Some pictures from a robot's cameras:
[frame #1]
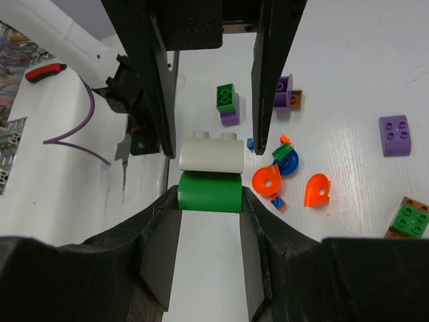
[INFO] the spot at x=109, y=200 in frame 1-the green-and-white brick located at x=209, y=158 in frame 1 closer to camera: the green-and-white brick located at x=209, y=158 in frame 1
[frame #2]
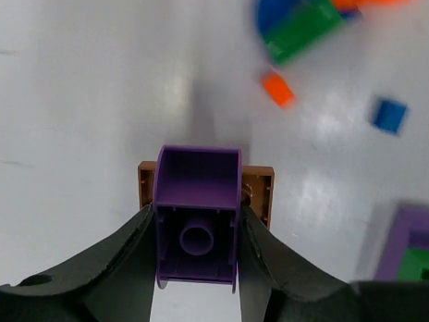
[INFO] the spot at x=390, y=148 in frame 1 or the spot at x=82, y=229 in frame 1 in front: the spot at x=390, y=148 in frame 1
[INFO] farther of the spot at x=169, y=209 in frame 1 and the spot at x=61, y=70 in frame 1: the spot at x=61, y=70 in frame 1
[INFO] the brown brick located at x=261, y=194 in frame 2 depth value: 16.8cm
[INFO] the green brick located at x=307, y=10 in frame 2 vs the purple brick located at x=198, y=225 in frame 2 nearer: the purple brick
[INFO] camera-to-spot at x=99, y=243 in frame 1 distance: 7.1cm
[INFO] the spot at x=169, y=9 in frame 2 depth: 18.9cm
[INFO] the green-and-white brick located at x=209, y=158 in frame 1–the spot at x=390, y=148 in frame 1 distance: 34.8cm
